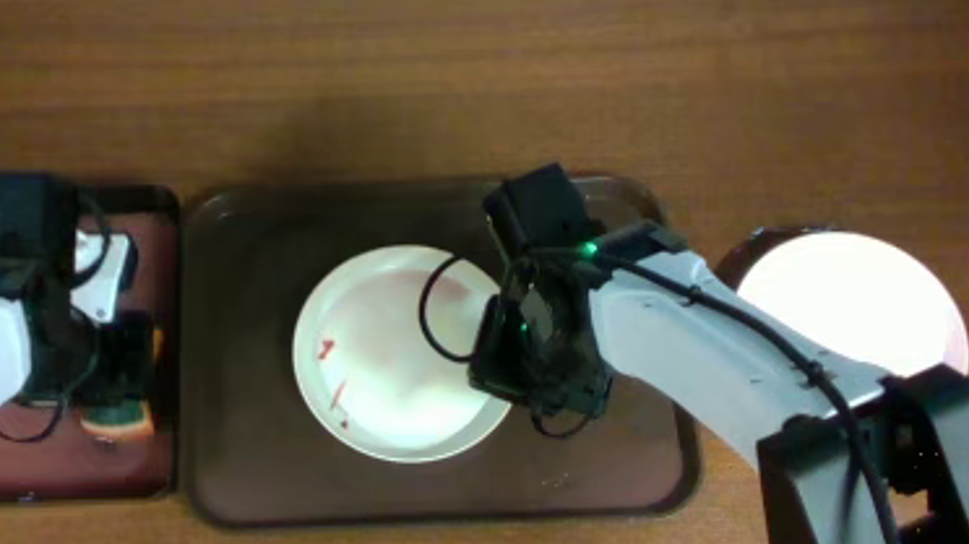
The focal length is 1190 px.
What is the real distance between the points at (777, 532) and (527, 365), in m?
0.324
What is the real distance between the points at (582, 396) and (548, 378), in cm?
4.6
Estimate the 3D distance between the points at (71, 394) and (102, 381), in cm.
2.4
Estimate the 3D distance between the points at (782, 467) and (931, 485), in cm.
9.9
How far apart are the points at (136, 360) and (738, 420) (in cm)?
42.6
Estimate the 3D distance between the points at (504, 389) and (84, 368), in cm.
29.0
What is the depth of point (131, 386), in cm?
81.8
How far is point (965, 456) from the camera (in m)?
0.484
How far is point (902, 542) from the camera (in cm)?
50.3
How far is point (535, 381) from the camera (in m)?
0.824
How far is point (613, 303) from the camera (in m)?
0.637
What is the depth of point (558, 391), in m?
0.834
